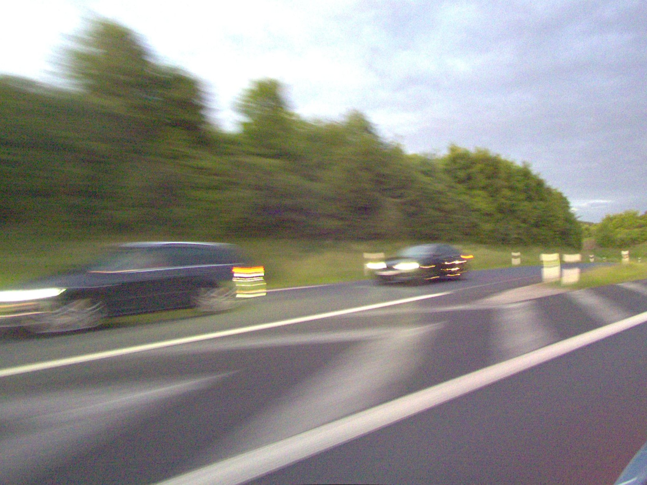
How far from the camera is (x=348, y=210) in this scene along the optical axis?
24.2 m

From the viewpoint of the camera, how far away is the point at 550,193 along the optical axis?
59.1 metres

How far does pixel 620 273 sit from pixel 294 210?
49.7ft

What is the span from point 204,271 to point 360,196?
17.5 m

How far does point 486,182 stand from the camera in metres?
39.9

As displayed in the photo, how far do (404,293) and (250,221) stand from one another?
10191 mm

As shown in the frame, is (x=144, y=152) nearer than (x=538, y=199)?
Yes

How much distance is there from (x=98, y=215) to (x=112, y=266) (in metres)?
9.83

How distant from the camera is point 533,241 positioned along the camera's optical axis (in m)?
48.8

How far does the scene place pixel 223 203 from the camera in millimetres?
18765

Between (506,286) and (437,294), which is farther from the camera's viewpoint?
(506,286)

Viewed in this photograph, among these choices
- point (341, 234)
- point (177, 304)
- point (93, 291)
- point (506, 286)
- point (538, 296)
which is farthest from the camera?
point (341, 234)

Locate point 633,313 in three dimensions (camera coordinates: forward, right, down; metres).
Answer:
(7.86, 6.29, 1.40)

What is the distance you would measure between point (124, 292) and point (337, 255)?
46.4 ft

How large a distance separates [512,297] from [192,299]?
7655 mm

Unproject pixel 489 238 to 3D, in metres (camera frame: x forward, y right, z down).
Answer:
(37.53, 15.81, -0.41)

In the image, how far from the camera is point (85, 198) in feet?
51.4

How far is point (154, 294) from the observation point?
7.46 meters

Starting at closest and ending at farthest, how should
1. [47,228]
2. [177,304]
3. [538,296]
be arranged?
[177,304]
[538,296]
[47,228]

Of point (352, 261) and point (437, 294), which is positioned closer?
point (437, 294)

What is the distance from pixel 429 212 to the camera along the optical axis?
30596 mm

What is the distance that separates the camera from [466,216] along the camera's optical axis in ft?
114

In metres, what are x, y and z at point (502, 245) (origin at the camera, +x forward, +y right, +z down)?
(39.10, 17.76, 0.31)
